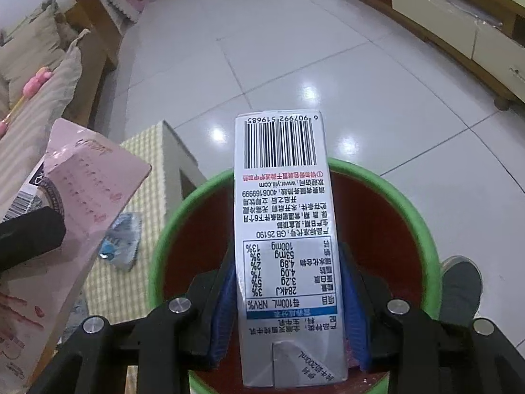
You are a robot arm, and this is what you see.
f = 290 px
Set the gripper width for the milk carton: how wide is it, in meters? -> 0.038 m
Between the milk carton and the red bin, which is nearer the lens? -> The milk carton
